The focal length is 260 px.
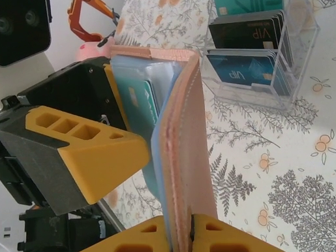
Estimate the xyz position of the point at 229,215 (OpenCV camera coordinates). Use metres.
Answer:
(0.073, 0.106, 0.297)

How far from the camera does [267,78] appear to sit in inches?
10.13

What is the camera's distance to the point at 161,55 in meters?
0.13

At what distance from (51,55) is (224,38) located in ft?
1.76

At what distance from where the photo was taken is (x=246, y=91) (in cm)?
30.8

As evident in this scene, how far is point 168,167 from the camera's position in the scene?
0.06 m

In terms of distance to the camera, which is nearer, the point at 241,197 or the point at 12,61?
the point at 12,61

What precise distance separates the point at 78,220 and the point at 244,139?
358mm

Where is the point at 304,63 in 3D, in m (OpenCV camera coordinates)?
(0.138, -0.064, 0.255)

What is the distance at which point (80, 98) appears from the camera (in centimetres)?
18.8

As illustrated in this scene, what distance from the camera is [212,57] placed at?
0.971 ft

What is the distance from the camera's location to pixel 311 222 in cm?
22.6

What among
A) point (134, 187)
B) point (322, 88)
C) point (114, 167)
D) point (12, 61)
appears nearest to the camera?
point (114, 167)

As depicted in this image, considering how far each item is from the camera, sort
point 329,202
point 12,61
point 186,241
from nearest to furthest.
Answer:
point 186,241 → point 12,61 → point 329,202

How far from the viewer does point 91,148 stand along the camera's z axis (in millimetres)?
119

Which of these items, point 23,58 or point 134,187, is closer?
point 23,58

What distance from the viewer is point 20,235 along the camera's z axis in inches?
16.19

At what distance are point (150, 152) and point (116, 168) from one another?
0.079 ft

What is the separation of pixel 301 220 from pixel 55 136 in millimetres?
227

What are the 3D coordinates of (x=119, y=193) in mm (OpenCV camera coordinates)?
(-95, 132, 503)

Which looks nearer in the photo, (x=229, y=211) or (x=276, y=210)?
(x=276, y=210)

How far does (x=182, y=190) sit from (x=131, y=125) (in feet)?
0.34

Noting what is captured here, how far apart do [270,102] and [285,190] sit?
0.10 metres
